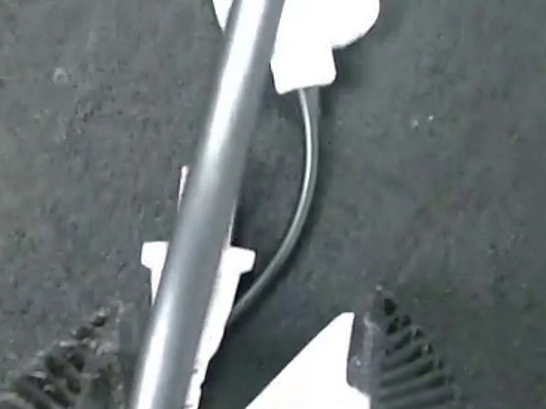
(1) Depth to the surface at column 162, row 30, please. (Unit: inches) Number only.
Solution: 5.2
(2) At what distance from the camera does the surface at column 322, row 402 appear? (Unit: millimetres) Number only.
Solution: 139
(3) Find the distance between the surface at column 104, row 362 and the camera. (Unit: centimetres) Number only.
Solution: 10.5
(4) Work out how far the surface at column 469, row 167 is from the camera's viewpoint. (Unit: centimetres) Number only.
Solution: 14.1
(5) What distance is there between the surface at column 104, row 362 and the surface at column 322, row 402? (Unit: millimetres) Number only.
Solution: 53
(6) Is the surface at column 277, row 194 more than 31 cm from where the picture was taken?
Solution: No.
